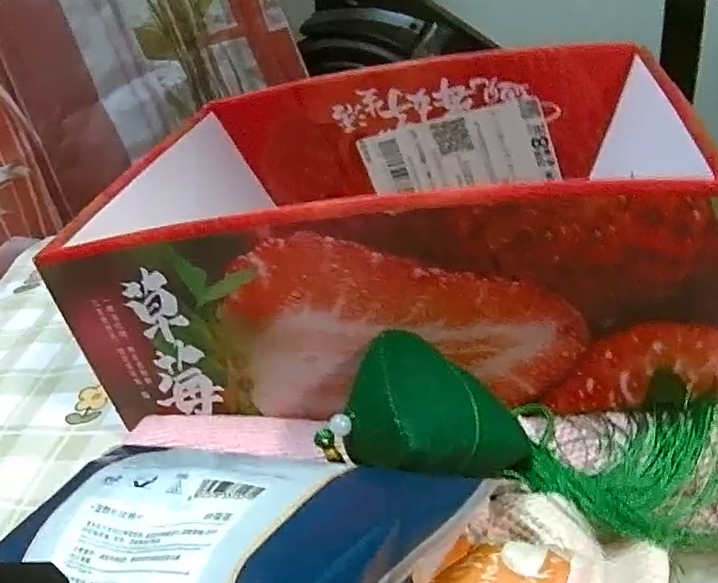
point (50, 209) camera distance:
75.2 centimetres
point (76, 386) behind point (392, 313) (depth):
16.8 centimetres
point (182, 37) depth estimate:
89.8 centimetres
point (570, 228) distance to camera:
23.1 centimetres
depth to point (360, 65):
116.5 centimetres
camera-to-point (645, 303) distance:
23.9 centimetres
